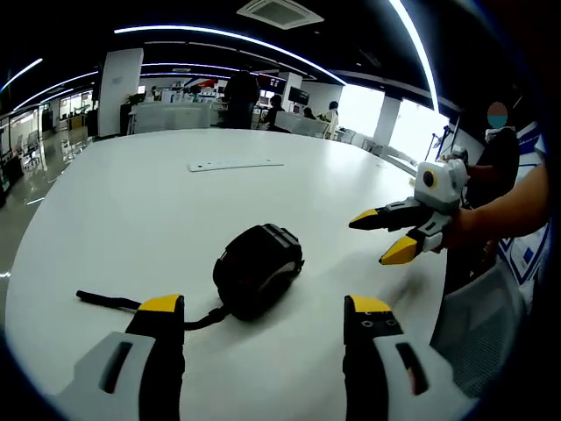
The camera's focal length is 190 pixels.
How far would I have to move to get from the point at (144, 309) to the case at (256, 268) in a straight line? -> ~8.9 centimetres
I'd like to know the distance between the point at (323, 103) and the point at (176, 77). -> ~537.3 centimetres
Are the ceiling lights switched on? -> Yes, the long strip lights overhead are lit.
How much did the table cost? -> Can't tell from the photo.
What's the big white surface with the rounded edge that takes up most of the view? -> It's a white tabletop.
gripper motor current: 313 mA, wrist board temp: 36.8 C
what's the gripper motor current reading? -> 313 mA
